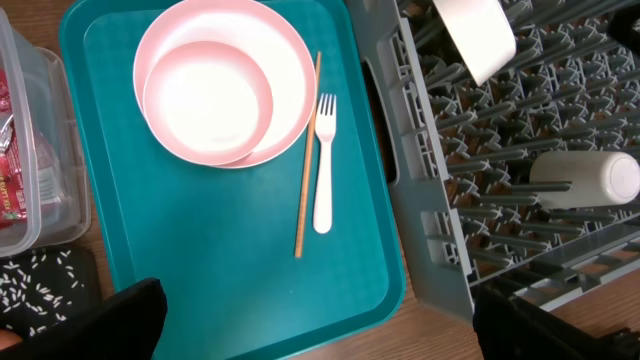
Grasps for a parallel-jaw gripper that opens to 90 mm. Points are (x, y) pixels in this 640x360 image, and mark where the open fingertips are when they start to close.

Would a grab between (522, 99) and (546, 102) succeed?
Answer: No

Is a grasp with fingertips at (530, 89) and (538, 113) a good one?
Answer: Yes

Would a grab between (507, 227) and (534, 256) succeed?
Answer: Yes

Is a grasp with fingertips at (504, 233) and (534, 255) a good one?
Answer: Yes

